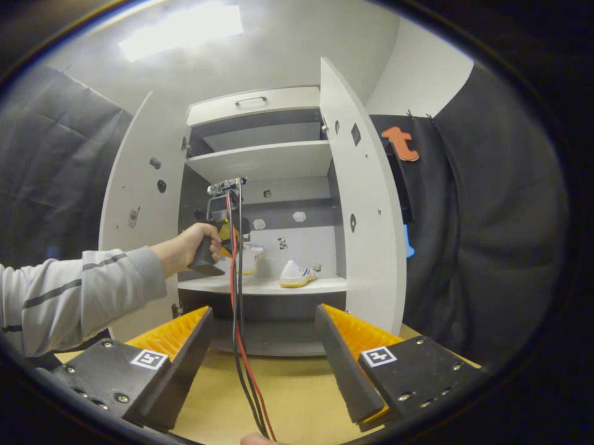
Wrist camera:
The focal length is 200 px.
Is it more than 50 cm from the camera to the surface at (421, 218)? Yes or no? Yes
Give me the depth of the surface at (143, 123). Approx. 33.4 cm
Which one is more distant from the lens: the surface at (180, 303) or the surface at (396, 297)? The surface at (180, 303)
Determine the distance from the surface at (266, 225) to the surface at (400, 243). Approx. 64.1 cm
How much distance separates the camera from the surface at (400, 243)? Approx. 21.7 cm
